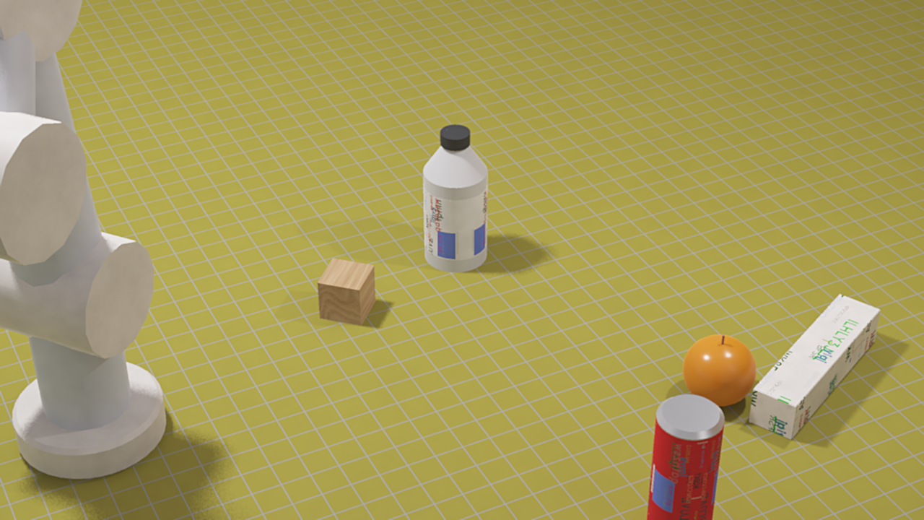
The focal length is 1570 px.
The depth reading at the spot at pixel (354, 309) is 1.52 m.
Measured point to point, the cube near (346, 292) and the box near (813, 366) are 0.45 m apart.
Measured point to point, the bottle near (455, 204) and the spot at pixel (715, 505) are 0.41 m apart.
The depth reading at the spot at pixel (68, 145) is 1.08 m.
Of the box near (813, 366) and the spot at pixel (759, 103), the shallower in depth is the box near (813, 366).
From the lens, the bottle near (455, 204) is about 1.56 m away.
